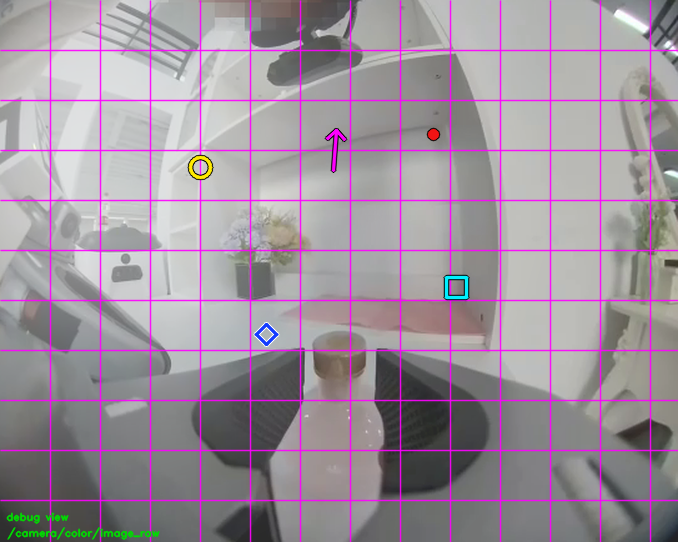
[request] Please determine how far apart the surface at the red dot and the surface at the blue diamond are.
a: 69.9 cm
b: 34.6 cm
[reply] a
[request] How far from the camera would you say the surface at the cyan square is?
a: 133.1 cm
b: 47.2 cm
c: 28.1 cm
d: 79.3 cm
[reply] b
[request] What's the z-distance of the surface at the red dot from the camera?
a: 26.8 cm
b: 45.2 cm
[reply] b
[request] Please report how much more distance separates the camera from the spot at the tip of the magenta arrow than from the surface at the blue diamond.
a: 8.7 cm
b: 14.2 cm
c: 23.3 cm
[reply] b
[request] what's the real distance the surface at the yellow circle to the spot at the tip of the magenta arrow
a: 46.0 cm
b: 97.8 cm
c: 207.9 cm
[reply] a
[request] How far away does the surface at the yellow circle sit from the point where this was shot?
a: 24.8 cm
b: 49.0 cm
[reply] b
